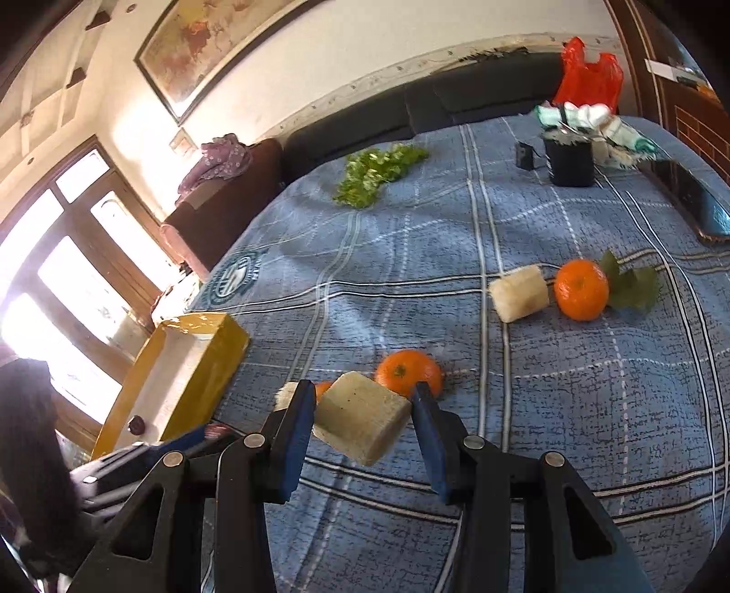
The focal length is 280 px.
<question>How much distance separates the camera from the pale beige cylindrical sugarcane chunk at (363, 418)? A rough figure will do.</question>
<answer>Around 11 cm.</answer>
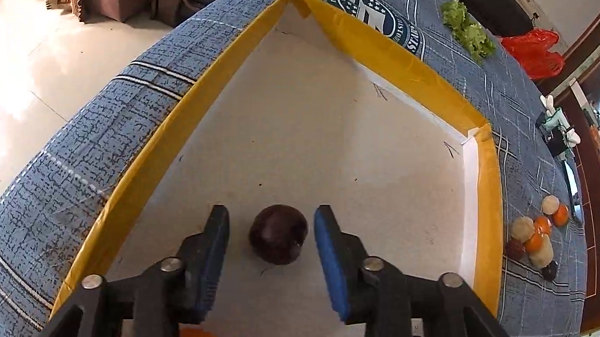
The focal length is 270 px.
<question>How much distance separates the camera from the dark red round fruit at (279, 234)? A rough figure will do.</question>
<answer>Around 12 cm.</answer>
